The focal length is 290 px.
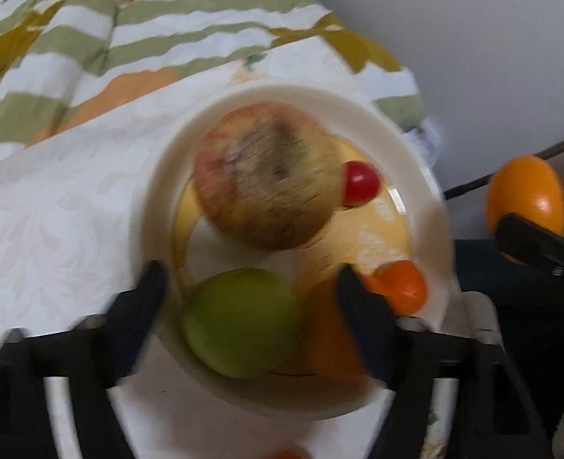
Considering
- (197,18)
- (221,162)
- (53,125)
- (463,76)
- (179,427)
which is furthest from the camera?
(463,76)

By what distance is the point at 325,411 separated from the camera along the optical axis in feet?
0.412

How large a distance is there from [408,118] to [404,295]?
0.378 meters

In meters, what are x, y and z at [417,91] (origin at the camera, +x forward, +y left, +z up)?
(0.420, -0.242, 0.229)

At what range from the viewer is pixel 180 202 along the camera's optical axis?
15.1cm

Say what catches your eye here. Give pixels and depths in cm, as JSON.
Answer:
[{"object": "cream plate", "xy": [418, 167], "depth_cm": 18.9}, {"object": "green apple", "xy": [240, 321], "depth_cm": 10.4}, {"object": "small tangerine", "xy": [402, 286], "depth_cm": 15.5}, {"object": "cherry tomato", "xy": [360, 183], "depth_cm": 17.1}, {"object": "large blotchy apple", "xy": [268, 176], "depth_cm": 11.3}, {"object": "white cloth", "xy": [21, 242], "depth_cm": 11.9}]

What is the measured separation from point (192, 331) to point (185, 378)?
0.056 meters

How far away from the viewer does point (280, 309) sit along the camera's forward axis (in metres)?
0.112

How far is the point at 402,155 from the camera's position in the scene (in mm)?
192

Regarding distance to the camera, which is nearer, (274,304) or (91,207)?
(274,304)

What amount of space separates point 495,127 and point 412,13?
33.5cm

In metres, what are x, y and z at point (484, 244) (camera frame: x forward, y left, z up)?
(0.454, -0.391, -0.044)

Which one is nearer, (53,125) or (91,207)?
(91,207)

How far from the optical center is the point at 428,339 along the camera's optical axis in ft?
0.240

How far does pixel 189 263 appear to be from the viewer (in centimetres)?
14.8

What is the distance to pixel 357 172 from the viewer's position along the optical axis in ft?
0.556

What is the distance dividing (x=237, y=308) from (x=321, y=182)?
0.203 feet

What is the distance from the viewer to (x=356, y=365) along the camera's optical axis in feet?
0.388
